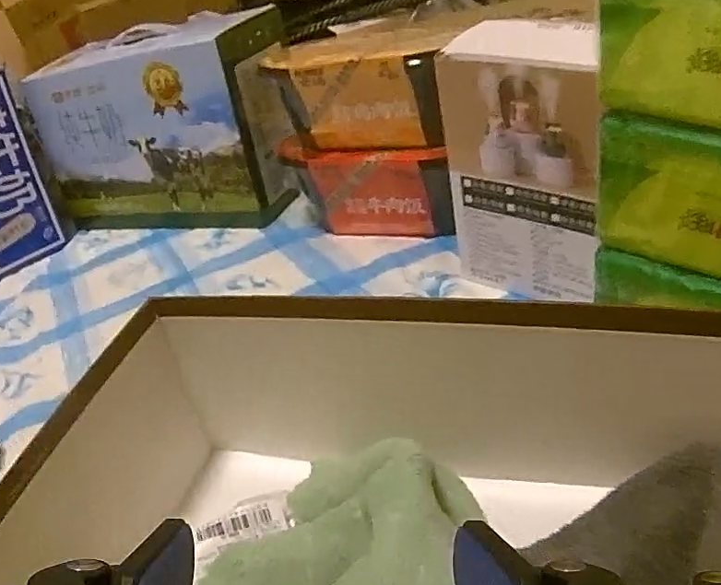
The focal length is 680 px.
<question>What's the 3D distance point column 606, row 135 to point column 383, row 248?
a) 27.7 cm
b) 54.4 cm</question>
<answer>a)</answer>
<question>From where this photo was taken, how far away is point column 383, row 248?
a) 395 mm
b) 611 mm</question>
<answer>b)</answer>
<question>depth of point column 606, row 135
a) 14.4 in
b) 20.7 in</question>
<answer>a)</answer>
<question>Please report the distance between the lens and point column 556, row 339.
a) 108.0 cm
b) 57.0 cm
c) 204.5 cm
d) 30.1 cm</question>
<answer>d)</answer>
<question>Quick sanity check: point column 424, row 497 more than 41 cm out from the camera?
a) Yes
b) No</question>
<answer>b)</answer>
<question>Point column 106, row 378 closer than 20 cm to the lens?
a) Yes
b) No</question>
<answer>b)</answer>
